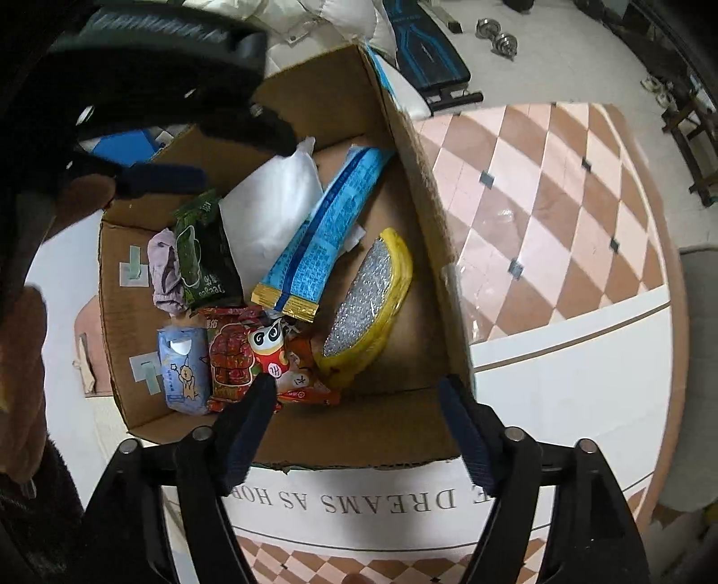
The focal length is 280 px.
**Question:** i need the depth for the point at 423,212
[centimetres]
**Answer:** 16.1

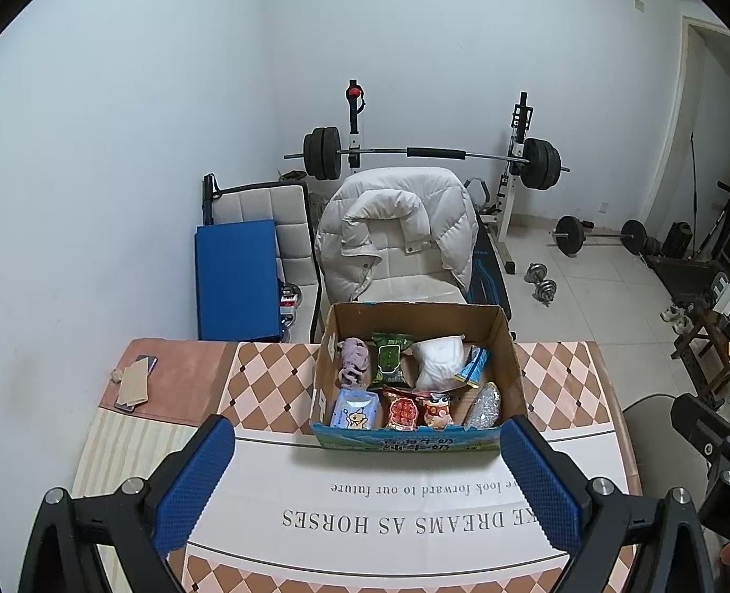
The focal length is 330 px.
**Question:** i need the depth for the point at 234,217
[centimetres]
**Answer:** 113.1

